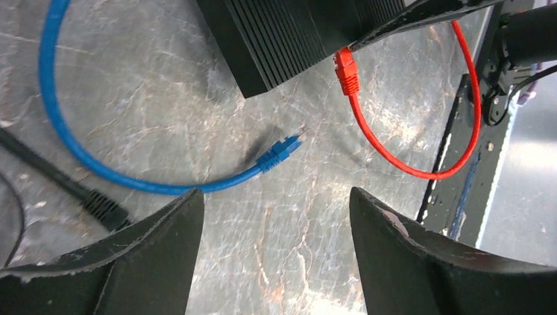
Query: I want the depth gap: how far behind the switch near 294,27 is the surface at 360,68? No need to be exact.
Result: 9cm
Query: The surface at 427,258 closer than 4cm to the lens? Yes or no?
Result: no
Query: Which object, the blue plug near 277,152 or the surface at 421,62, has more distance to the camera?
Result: the surface at 421,62
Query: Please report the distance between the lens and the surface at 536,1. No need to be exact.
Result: 45cm
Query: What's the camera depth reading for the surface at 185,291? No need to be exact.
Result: 12cm
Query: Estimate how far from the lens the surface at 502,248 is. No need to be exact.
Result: 43cm
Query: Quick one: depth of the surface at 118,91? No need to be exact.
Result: 18cm
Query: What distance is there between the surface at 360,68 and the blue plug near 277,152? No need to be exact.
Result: 12cm
